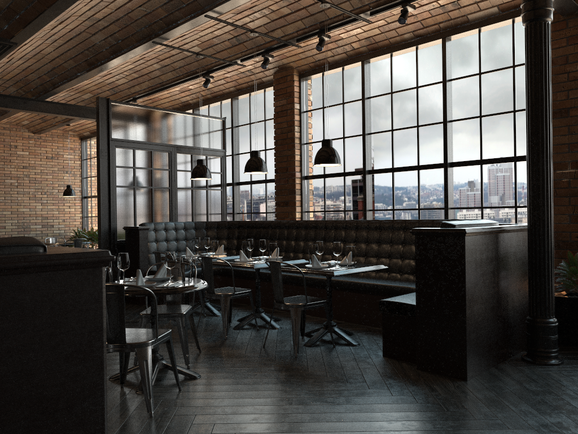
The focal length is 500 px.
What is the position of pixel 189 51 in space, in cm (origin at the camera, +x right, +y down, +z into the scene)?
(-130, -216, 653)

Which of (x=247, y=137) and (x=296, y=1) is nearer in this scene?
(x=296, y=1)

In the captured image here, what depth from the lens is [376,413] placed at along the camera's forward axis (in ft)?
10.5

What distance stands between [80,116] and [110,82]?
1.41m

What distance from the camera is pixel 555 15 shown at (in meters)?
5.14

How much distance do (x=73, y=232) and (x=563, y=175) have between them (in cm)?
1217

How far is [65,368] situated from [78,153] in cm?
1320

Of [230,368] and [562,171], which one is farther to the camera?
[562,171]

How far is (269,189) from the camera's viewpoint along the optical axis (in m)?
8.52

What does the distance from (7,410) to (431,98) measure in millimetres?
5892

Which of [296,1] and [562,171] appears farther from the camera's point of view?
[296,1]

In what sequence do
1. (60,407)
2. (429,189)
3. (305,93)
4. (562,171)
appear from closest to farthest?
(60,407) → (562,171) → (429,189) → (305,93)

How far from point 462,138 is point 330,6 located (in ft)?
7.40

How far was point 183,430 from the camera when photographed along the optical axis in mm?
2989

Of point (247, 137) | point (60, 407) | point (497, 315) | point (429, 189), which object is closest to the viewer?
point (60, 407)

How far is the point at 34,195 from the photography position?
12.9 meters

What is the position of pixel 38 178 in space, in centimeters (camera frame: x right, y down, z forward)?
(-649, -99, 1297)

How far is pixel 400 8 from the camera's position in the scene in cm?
590

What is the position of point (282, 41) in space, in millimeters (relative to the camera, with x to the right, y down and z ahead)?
(-81, -2184, 6237)

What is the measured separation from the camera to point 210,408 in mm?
3318

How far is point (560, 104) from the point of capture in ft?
16.8

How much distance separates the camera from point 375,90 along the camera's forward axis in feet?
22.9

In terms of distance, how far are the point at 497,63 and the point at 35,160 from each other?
1147 centimetres
